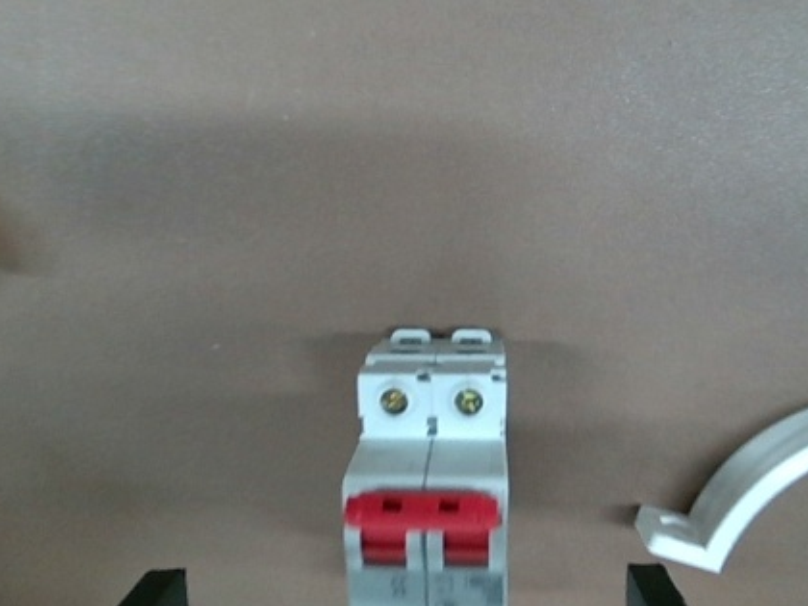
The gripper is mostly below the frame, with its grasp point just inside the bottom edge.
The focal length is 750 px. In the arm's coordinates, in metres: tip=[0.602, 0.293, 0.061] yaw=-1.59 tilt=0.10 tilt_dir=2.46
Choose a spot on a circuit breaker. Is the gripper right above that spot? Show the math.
Circuit breaker: at (426, 501)
Spot straight below the gripper: (407, 579)
Gap right in the image ≈ 0.006 m
Gap up in the image ≈ 0.022 m
Image right, in the arm's axes = (cos(yaw), sin(yaw)) = (cos(-1.59), sin(-1.59)) = (-0.019, -1.000)
Image up, in the arm's axes = (-sin(yaw), cos(yaw)) = (1.000, -0.019)
Move = gap right × image right + gap up × image up = 0.006 × (-0.019, -1.000) + 0.022 × (1.000, -0.019) = (0.022, -0.006) m
New position = tip + move = (0.602, 0.293) + (0.022, -0.006) = (0.624, 0.287) m
Distance to move = √(0.022² + (-0.006)²) = 0.023 m
Lined up (within 0.02 m)? 0.023 ≥ 0.02, so no
